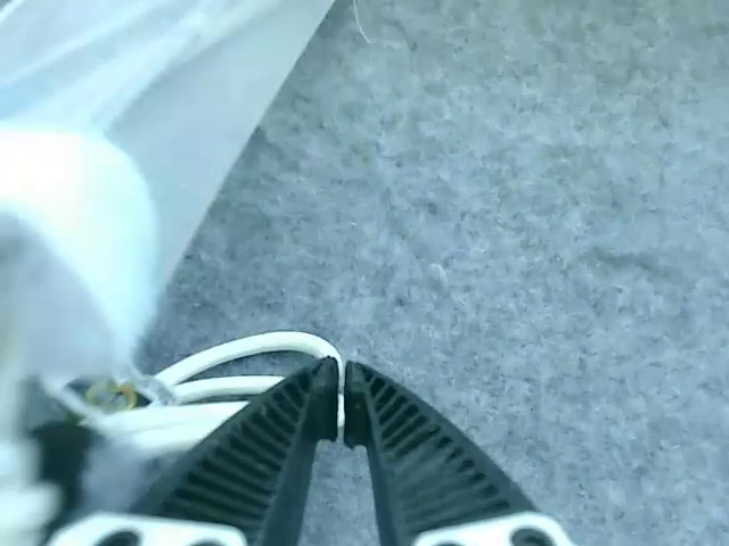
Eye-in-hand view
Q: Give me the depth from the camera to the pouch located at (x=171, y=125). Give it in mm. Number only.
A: 195
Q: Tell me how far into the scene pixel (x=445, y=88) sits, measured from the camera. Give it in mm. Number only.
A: 209
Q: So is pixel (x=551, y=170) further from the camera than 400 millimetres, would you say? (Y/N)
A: N.
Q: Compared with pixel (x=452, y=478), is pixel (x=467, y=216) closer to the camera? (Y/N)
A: N.
